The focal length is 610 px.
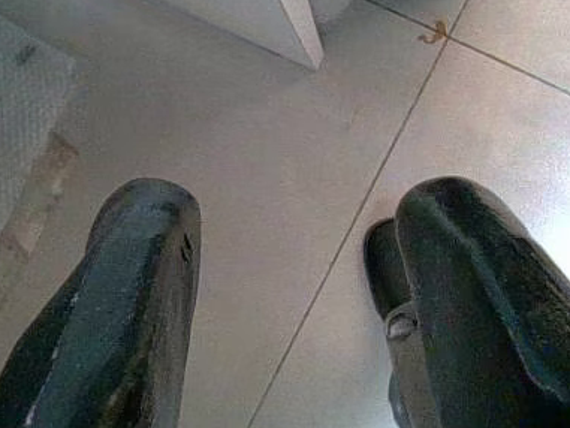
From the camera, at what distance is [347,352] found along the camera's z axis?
0.681 meters

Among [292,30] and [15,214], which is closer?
[292,30]

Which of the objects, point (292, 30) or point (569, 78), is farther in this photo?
point (569, 78)

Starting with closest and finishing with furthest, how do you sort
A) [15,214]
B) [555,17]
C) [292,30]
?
[292,30], [555,17], [15,214]

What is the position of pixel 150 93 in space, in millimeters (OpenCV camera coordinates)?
(-152, -136, 674)

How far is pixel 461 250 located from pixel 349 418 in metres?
0.647

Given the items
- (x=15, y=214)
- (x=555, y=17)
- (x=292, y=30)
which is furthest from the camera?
(x=15, y=214)

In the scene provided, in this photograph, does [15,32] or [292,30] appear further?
[15,32]

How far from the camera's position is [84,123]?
68.8 centimetres

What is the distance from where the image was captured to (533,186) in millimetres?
642

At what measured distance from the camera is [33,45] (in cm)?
68.4

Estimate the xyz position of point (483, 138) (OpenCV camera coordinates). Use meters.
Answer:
(0.208, -0.080, 0.641)

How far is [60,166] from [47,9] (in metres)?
0.183

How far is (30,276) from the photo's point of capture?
0.716 meters

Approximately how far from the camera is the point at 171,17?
2.167ft

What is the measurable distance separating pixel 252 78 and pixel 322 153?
112mm

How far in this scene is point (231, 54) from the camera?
0.657m

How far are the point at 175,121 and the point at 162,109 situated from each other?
2.1 centimetres

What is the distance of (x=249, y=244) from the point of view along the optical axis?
679mm

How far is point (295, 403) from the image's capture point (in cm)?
69.4

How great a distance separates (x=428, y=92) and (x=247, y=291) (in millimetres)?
292

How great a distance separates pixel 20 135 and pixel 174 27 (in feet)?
0.733

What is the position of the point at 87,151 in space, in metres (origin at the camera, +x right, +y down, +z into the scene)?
(-0.229, -0.072, 0.691)
